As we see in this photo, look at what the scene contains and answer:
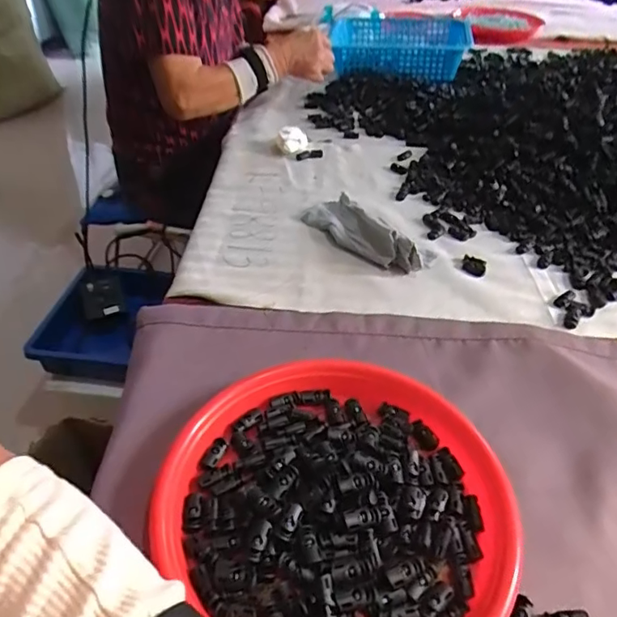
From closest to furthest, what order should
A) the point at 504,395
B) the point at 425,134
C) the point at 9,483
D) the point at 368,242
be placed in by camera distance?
the point at 9,483 < the point at 504,395 < the point at 368,242 < the point at 425,134

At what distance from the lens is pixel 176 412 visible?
19.26 inches

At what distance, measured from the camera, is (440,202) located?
0.746 metres

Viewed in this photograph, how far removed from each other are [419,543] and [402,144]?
0.693 meters

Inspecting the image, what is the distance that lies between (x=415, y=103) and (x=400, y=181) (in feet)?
0.786

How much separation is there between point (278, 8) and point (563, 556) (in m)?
1.825

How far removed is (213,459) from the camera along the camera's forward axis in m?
0.423

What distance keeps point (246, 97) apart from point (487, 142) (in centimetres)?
43.7

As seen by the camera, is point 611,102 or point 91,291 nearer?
point 611,102

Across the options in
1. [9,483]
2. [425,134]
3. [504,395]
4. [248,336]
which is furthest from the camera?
[425,134]

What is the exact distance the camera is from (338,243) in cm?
66.8

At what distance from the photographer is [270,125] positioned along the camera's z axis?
0.969 metres

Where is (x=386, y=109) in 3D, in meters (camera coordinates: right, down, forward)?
(0.145, -0.369, 0.974)

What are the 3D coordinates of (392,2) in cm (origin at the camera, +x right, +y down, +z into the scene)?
(28.6, -104.7, 179.5)

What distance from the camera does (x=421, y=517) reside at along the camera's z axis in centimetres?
39.0

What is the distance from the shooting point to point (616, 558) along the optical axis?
1.255ft

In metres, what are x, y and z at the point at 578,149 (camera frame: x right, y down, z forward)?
(0.380, -0.224, 0.740)

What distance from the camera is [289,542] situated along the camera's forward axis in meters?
0.367

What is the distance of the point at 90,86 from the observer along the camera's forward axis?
2.447 m

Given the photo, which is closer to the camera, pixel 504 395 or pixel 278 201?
pixel 504 395

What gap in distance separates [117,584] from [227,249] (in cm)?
46.1

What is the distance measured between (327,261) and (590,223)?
13.99 inches

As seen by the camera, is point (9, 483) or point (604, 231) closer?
point (9, 483)
